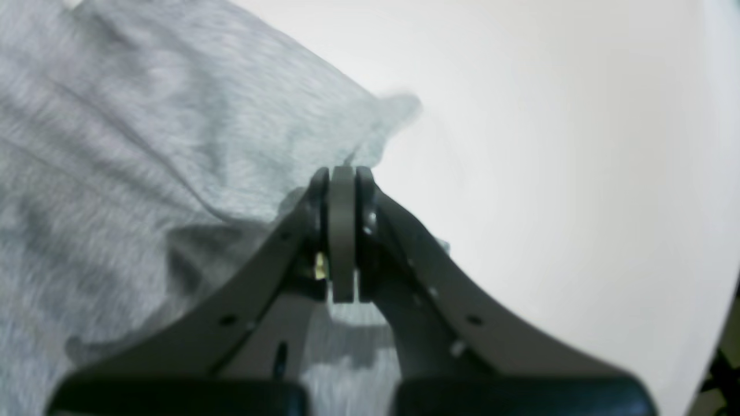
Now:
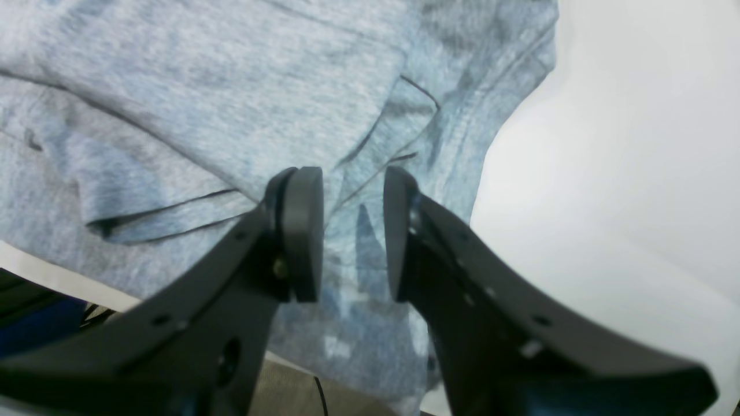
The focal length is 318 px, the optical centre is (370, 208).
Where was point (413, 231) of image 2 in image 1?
on the gripper
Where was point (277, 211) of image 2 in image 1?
on the gripper
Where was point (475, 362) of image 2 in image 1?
on the gripper
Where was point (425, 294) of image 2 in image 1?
on the gripper
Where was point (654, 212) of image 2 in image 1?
out of view
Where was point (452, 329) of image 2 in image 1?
on the gripper
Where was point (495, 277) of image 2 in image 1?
on the gripper
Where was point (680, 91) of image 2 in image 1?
out of view
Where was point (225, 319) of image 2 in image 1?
on the gripper
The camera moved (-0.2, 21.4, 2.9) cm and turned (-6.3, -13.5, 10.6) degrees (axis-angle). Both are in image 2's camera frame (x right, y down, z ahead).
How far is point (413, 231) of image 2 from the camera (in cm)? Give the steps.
Same point in image 1: it moves with the camera, so can't triangulate
Depth by eye ≈ 8.3 cm
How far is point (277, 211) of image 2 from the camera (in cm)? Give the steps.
Same point in image 1: it moves with the camera, so can't triangulate
Depth by eye ≈ 8.9 cm
